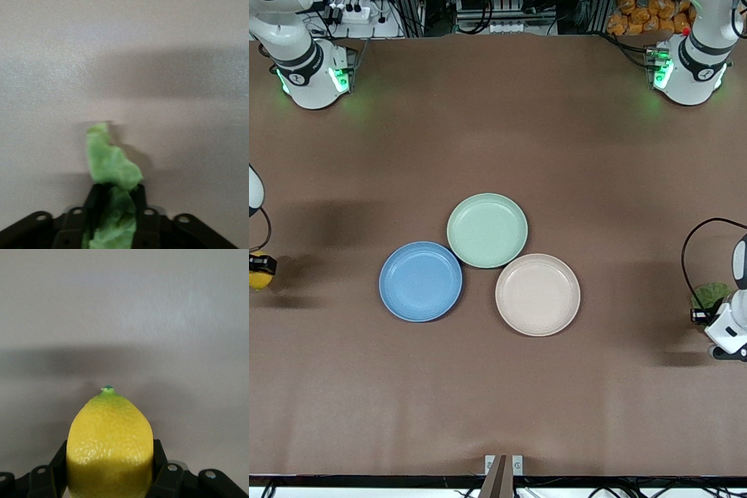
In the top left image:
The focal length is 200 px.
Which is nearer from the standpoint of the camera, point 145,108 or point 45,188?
point 145,108

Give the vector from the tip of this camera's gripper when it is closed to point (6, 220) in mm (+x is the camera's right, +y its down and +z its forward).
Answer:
(-92, 16, 4)

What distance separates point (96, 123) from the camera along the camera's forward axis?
14.3 cm

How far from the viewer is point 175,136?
0.140m

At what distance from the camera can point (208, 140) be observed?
14.0cm

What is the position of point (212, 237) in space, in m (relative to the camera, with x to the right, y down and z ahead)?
(0.043, 0.055, 0.094)

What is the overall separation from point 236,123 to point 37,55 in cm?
14.2

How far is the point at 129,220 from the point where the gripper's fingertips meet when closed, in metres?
0.028

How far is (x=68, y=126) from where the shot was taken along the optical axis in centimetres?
14.5

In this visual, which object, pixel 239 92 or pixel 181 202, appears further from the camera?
pixel 181 202

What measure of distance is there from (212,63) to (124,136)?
0.076 metres

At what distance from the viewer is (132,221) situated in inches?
5.41

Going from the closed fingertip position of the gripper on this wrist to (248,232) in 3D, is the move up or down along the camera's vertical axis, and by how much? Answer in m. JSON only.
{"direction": "down", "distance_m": 0.022}

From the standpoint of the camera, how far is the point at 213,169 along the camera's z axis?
0.144 m

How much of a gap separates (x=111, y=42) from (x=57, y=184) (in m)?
0.112

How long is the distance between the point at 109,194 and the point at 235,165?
0.093 metres

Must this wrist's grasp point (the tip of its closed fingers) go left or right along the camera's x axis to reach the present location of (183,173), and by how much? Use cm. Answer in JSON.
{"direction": "right", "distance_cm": 4.9}

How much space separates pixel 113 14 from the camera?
0.412ft

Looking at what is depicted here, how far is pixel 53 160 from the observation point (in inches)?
5.98

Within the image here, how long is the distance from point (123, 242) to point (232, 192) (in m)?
0.088

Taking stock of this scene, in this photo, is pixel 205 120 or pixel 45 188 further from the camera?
pixel 45 188

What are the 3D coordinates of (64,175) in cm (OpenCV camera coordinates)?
(-4.6, 3.9, 15.4)

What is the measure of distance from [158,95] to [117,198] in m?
0.076

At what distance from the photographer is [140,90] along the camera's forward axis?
135 millimetres

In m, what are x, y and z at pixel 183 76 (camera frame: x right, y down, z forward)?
(0.039, -0.032, 0.131)
